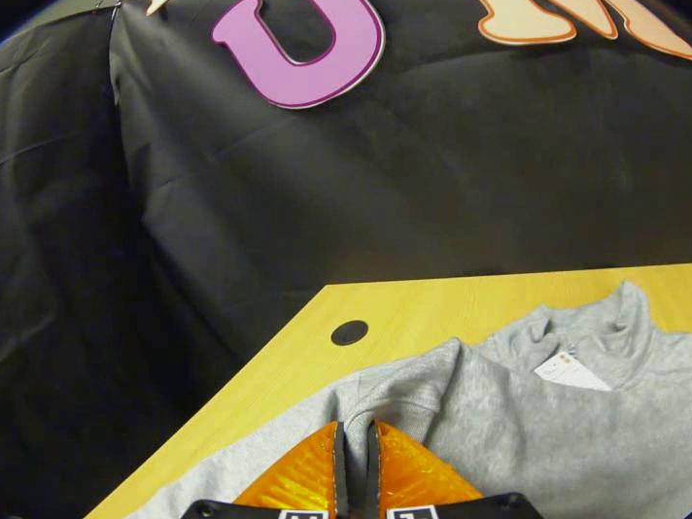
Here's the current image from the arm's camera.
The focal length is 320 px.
**what depth is the yellow table seen at (491, 302) at
Report lengths in centimetres. Return JSON.**
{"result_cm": 36.8}

**Compute the norm of the vector from the yellow table seen at (491, 302) to the white tag seen at (570, 371). Report lengths in centimetres. Return JSON.**
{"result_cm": 18.4}

**Relative to the camera, is point (305, 259) nearer than the white tag seen at (570, 371)? Return JSON.**
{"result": false}

**What distance separates point (419, 221) from the camera, in centimetres? Return JSON.**
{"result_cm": 42.7}

**Tell me how far into the scene point (419, 180) sits, measured from the camera. Report lengths in centimetres. Return JSON.**
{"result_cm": 39.1}

**Please tell me the depth of point (321, 480) as seen from the camera. Report lengths in centimetres. Return JSON.**
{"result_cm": 7.5}

**I want to know how far point (562, 482) is from the camera. Report lengths in centimetres. Return JSON.**
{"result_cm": 9.7}

